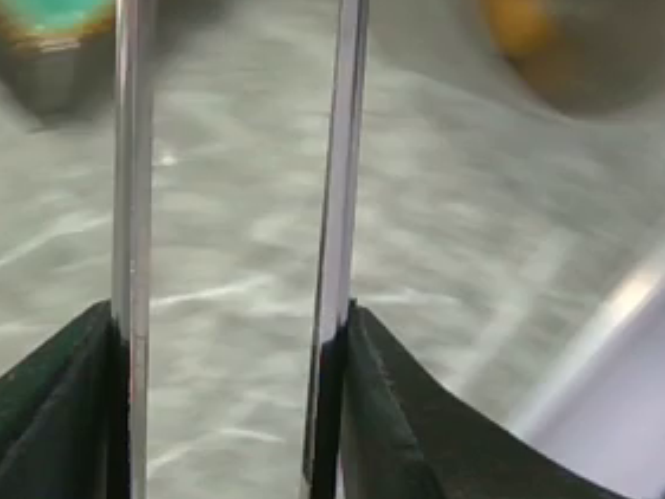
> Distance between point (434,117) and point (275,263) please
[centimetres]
9.9cm
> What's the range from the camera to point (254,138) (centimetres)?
Somewhere near 41.5cm.
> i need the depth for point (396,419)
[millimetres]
Its depth is about 98mm.
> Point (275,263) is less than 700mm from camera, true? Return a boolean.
true
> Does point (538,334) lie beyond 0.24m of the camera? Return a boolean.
true
